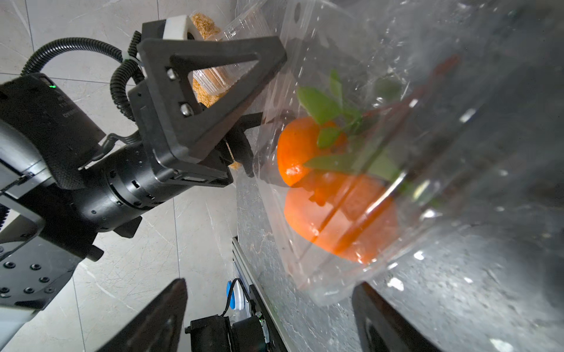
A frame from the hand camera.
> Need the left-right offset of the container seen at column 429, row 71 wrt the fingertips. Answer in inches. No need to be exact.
4 right
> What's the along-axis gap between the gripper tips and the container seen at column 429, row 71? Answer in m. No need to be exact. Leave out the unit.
0.06
